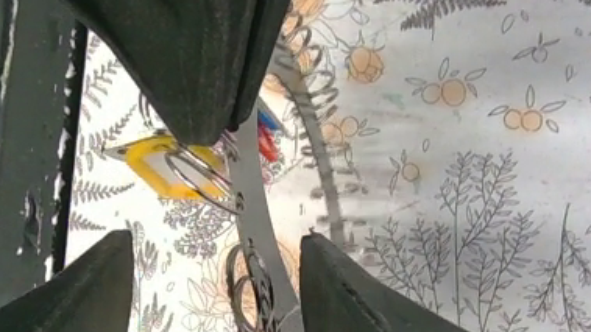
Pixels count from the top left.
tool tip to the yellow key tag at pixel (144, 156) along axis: 1.7 cm.
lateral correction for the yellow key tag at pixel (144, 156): Left by 1.7 cm.
